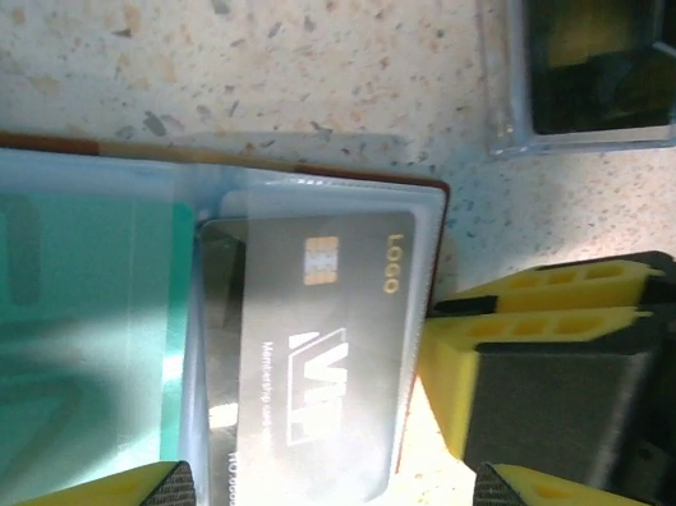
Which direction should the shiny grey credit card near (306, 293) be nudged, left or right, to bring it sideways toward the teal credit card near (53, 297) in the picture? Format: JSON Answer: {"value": "left"}
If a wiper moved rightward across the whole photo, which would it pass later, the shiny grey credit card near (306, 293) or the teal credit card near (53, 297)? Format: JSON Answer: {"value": "the shiny grey credit card"}
